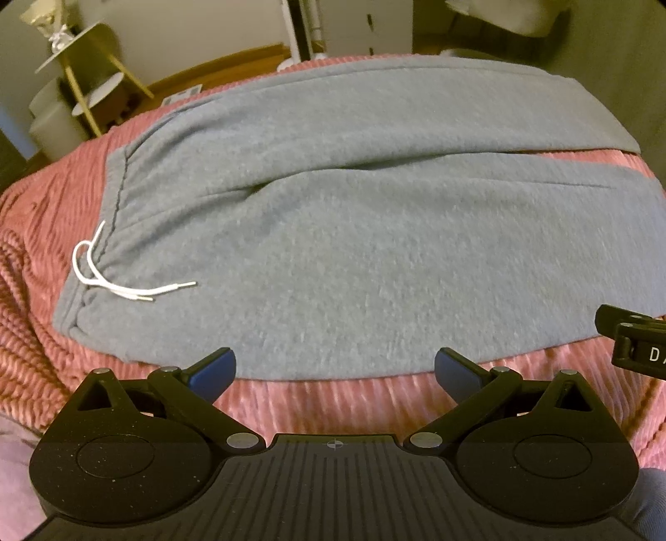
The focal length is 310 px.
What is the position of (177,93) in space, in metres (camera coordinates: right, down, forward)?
(-0.936, -1.082, 1.444)

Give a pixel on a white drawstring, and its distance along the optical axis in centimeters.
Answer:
(105, 283), 30.0 centimeters

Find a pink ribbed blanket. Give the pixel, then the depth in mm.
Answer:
(316, 403), 251 mm

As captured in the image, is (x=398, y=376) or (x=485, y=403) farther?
(x=398, y=376)

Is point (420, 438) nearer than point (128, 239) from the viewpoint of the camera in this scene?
Yes

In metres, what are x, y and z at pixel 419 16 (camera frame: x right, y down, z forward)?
(0.377, -1.169, 1.004)

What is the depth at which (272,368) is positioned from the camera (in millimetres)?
264

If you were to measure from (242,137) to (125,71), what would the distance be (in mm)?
1742

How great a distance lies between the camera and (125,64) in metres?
1.28

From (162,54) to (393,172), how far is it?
1910 millimetres

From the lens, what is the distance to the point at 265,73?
1.39 metres

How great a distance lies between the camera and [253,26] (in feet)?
4.21

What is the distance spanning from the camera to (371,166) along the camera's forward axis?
34.5 cm

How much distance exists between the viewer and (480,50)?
126.0 cm

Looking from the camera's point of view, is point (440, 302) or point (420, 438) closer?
point (420, 438)

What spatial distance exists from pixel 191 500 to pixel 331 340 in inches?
9.07

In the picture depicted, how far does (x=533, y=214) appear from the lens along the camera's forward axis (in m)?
0.30

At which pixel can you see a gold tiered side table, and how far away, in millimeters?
[103, 93], 1172 millimeters

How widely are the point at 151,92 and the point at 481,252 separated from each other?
2.13 meters

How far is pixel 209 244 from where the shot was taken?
1.022 ft
